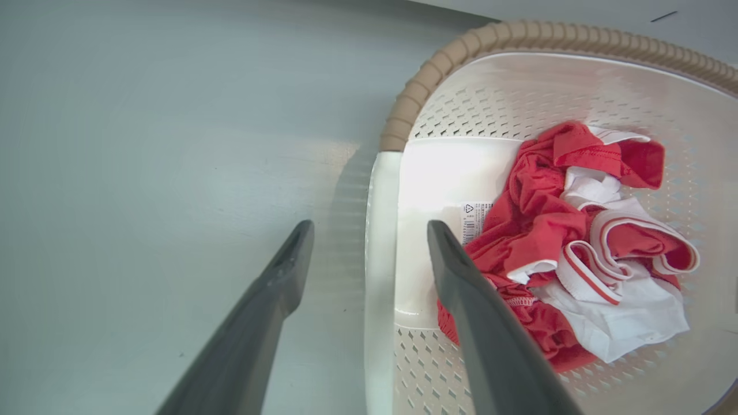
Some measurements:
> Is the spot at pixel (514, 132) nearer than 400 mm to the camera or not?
Yep
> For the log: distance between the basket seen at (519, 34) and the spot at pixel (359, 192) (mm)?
162 mm
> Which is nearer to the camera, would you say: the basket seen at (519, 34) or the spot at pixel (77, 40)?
The basket seen at (519, 34)
